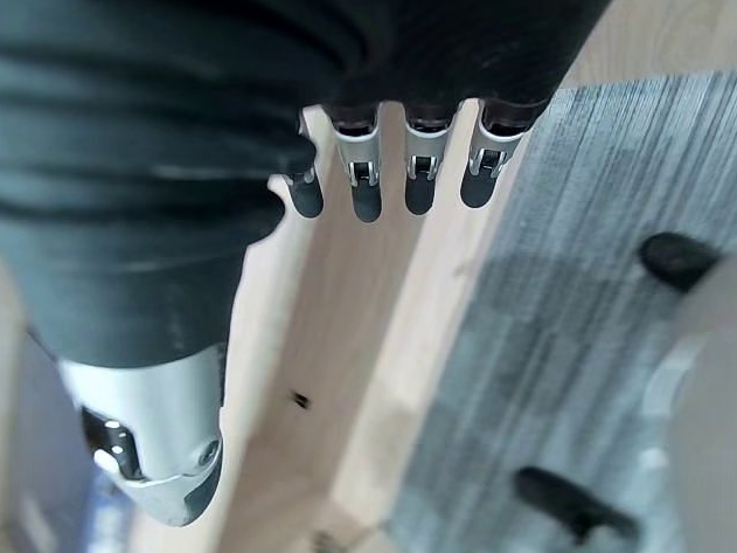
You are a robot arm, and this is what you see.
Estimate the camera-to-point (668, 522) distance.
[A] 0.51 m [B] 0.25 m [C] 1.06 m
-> [A]
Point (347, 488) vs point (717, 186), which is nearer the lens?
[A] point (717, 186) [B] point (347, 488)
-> [A]
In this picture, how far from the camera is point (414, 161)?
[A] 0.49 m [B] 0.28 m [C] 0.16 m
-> [C]
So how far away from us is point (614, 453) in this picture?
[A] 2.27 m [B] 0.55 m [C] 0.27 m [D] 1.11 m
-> [B]
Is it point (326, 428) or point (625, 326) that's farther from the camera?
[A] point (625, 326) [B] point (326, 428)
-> [B]
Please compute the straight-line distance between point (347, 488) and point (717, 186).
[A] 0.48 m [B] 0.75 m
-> [B]
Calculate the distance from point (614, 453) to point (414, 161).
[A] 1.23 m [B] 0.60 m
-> [B]
